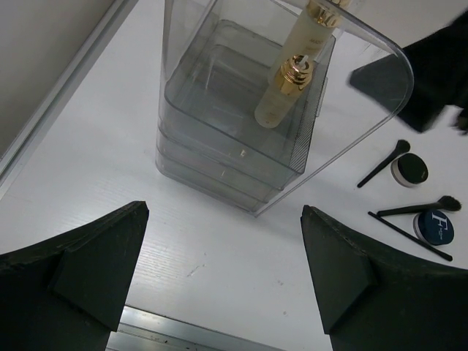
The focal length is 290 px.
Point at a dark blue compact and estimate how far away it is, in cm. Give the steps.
Position in the image: (433, 227)
Edges: (428, 210), (440, 245)
Apparent span = sqrt((440 - 428)^2 + (245 - 210)^2) = 37 px
Actual span: about 6.3 cm
Depth = focal length * actual span / apparent span = 290 * 6.3 / 37 = 49.4 cm
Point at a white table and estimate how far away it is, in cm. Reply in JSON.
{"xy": [88, 146], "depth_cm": 41.9}
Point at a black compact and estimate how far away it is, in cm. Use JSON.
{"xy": [409, 170], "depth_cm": 54.1}
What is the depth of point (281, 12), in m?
0.403
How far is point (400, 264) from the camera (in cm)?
7.2
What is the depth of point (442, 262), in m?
0.510
